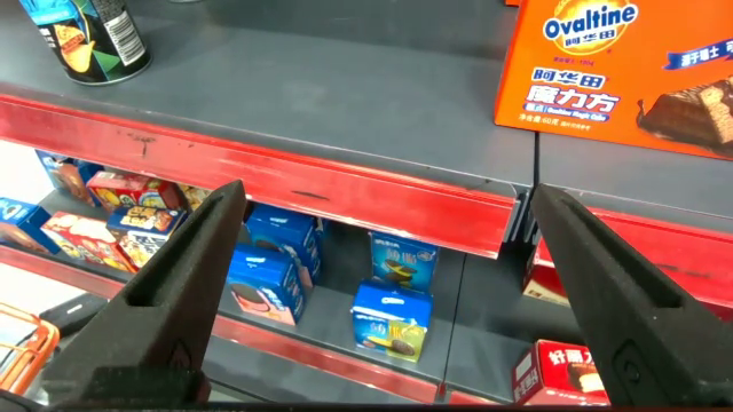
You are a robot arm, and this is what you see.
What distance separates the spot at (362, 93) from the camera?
282 mm
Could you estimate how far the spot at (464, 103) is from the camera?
270 mm
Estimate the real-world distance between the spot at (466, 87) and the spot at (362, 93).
78 mm
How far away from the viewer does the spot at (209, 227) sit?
98 mm
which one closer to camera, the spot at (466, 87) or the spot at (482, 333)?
the spot at (466, 87)
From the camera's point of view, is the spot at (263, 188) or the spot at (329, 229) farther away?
the spot at (329, 229)
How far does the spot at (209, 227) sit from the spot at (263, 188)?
169 mm
